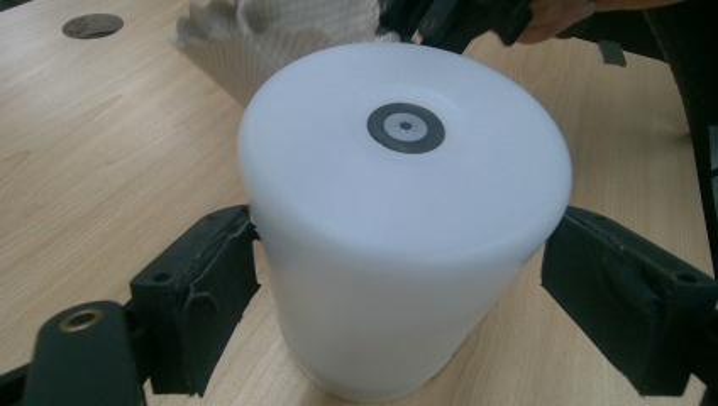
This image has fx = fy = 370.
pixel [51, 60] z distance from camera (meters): 0.299
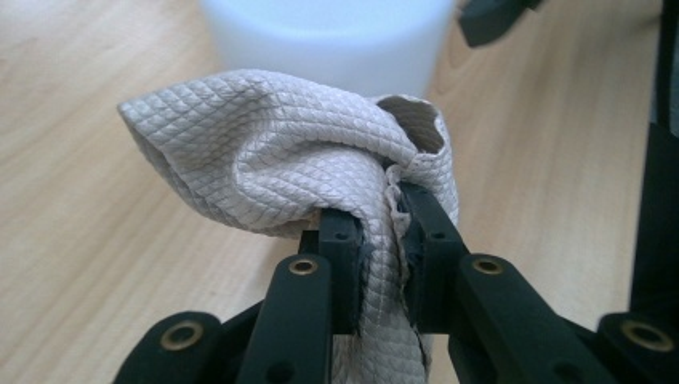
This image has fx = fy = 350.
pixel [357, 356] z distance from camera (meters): 0.085
